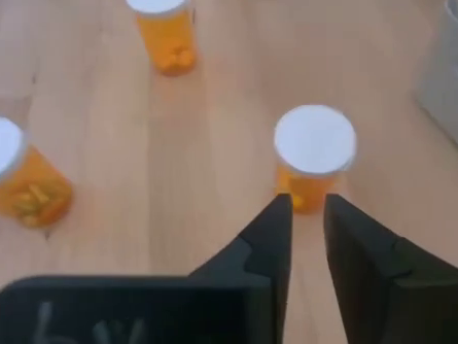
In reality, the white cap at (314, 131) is 4.6 cm wide.
